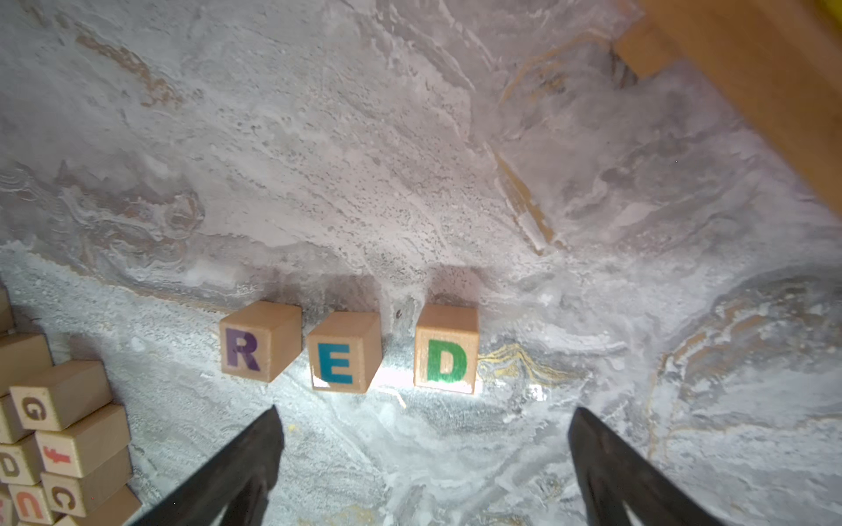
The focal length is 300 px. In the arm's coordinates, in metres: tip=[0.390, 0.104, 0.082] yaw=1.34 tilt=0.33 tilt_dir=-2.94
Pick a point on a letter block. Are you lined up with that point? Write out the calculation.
Letter block: pixel (448, 325)
Where the gripper would land: (435, 359)
Offset right in the image ≈ 0.005 m
Offset up in the image ≈ 0.014 m
Image right, in the arm's axes = (cos(yaw), sin(yaw)) = (cos(1.34), sin(1.34)) = (0.229, 0.973)
Image up, in the arm's axes = (-sin(yaw), cos(yaw)) = (-0.973, 0.229)
Move = offset right × image right + offset up × image up = 0.005 × (0.229, 0.973) + 0.014 × (-0.973, 0.229) = (-0.012, 0.008) m
New position = tip + move = (0.390, 0.104) + (-0.012, 0.008) = (0.378, 0.112) m
Length of the move = √((-0.012)² + 0.008²) = 0.014 m
Lined up (within 0.02 m)? 0.014 < 0.02, so yes
